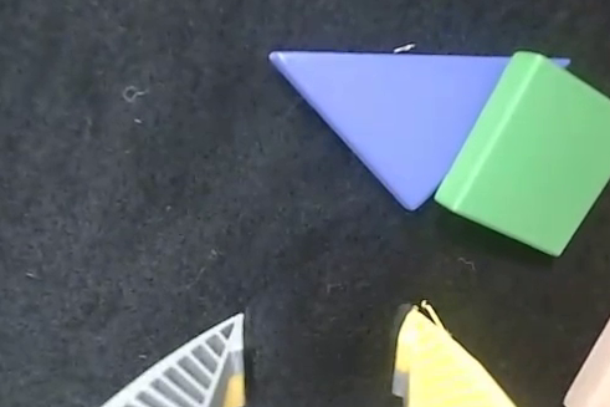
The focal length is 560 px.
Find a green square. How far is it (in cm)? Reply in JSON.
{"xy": [548, 141], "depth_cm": 11.9}
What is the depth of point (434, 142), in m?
0.127
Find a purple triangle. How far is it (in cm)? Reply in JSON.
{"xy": [405, 111], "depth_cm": 12.5}
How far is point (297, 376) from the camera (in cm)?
14.6
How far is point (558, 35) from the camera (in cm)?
12.9
